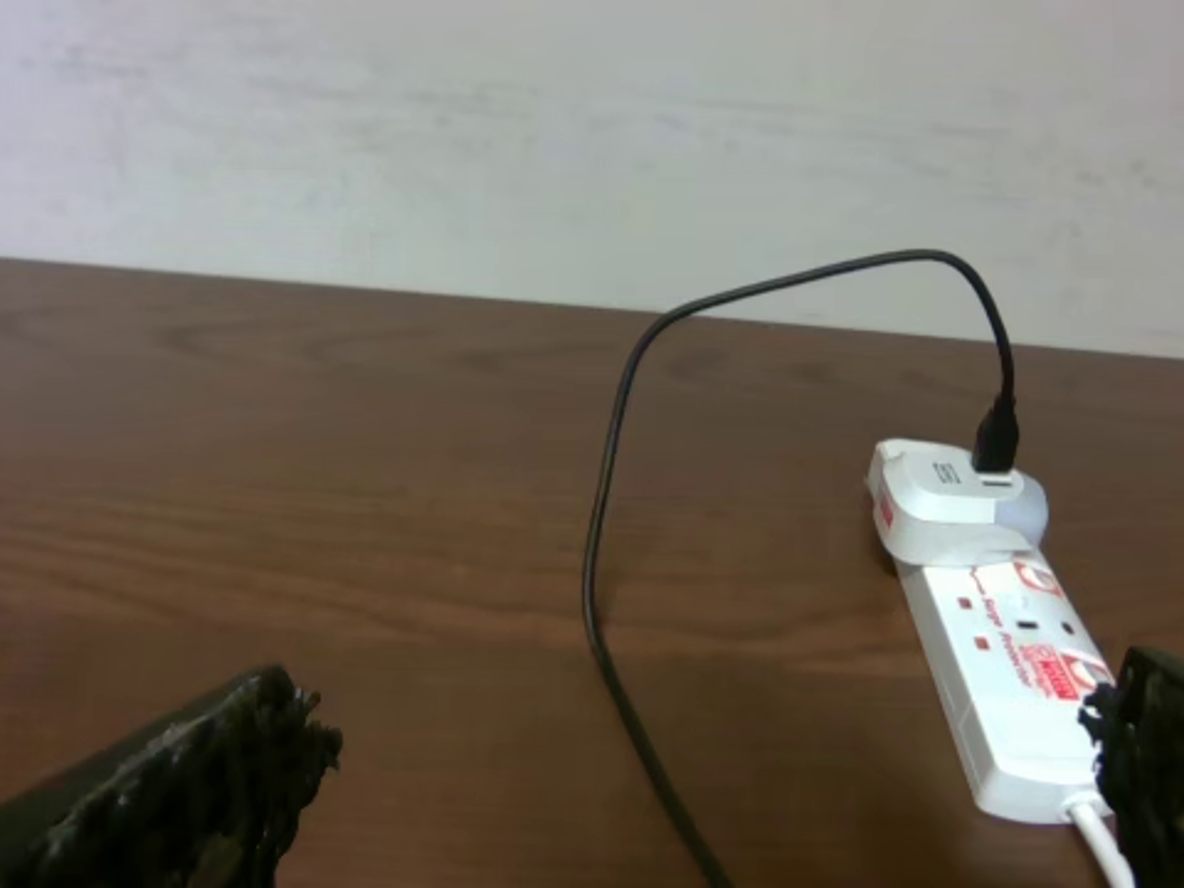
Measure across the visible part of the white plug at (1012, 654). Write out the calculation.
Physical size ≈ 15.7 cm
Edge pixels: (936, 444), (1070, 813)
Size in the image = √((1070 − 936)² + (813 − 444)²) = 393 px
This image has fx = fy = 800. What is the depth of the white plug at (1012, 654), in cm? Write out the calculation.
Distance from the camera = focal length × physical size / size in the image = 800 × 15.7 / 393 = 32.0 cm
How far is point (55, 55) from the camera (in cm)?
52.9
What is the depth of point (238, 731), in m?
0.079
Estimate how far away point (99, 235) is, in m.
0.592
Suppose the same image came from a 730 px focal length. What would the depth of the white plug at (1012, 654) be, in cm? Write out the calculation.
Distance from the camera = focal length × physical size / size in the image = 730 × 15.7 / 393 = 29.2 cm
